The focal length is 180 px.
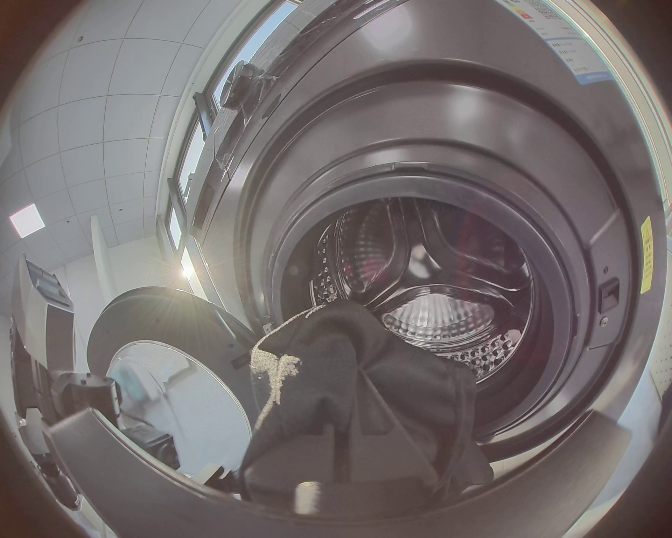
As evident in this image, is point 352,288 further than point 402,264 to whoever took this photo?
Yes

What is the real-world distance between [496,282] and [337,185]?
405mm

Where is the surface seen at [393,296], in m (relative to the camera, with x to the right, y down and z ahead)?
(0.146, 0.073, 0.457)

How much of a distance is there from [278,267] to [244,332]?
0.14 metres

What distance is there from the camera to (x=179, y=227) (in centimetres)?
234.9

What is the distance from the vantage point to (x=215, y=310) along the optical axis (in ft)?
0.80

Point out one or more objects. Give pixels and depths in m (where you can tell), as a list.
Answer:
- garment (364,398)
- drum (448,294): 0.379 m

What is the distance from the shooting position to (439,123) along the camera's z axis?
0.09 m

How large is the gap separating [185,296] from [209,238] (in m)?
0.10

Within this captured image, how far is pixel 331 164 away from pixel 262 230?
0.11 metres

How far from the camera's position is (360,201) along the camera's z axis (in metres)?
0.12

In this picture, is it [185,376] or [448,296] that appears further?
[448,296]

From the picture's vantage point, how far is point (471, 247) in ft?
1.08

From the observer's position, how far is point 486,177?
81 millimetres

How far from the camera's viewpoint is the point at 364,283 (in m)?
0.50

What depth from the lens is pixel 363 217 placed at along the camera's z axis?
1.492ft

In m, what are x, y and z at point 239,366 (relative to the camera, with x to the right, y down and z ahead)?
(-0.144, 0.145, 0.229)

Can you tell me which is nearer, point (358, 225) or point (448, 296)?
point (448, 296)
